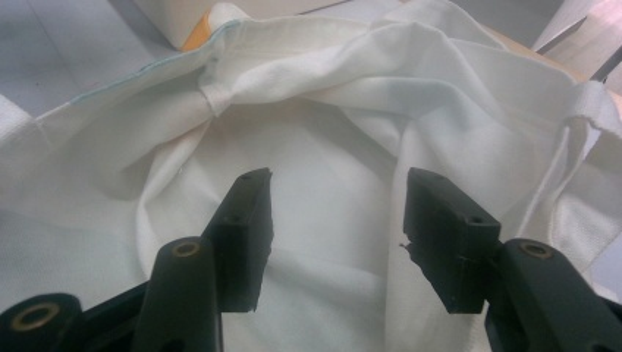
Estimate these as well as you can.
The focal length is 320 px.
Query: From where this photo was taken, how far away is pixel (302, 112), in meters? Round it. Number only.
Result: 0.27
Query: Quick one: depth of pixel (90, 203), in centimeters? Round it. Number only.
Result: 20
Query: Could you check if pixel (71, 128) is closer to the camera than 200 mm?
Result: yes
